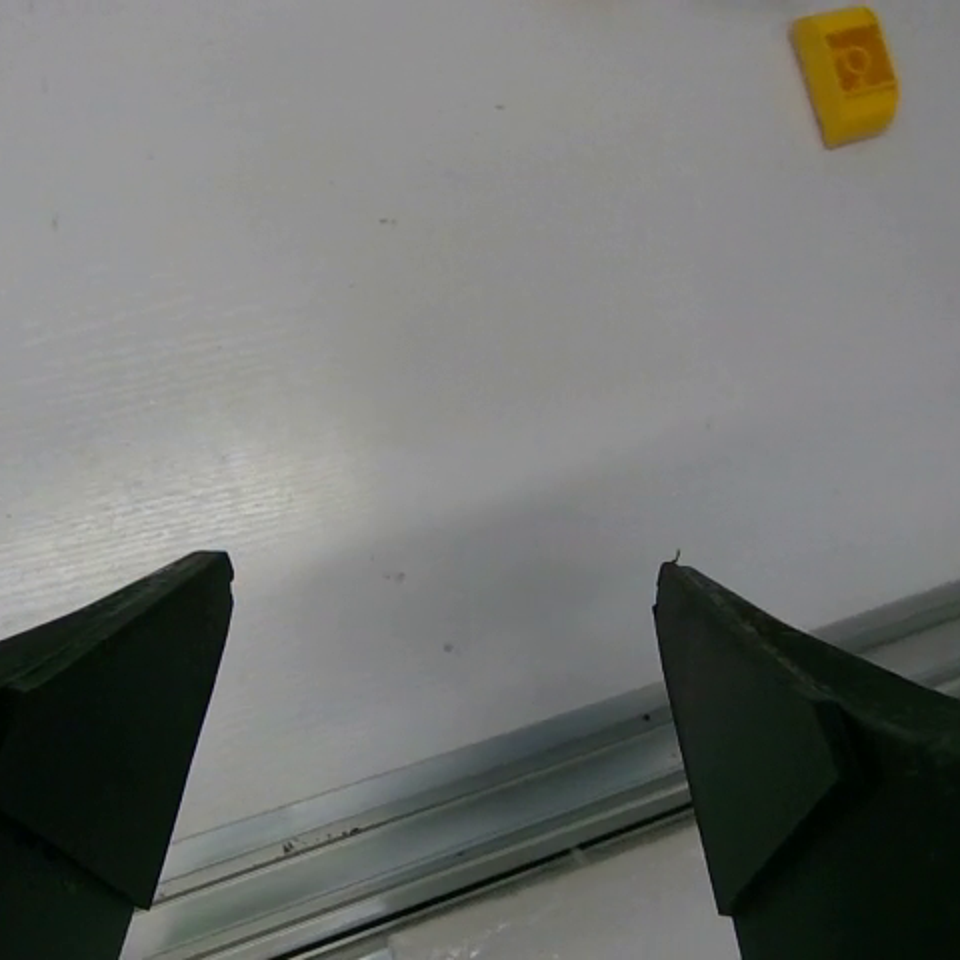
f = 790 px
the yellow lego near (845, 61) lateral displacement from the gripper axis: Right by 7.1in.
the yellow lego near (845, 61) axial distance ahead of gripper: 12.2in.
